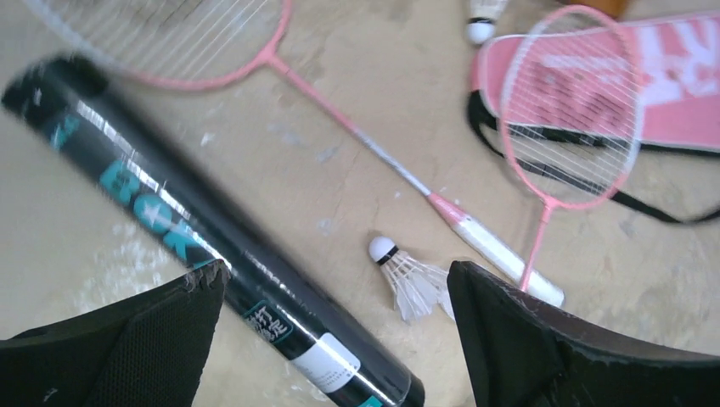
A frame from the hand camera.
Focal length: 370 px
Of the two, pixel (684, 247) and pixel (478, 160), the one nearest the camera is pixel (478, 160).
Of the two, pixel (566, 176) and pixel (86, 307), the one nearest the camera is pixel (86, 307).
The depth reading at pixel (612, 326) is 47.3 cm.
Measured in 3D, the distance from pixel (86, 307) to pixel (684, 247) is 72.3 cm.
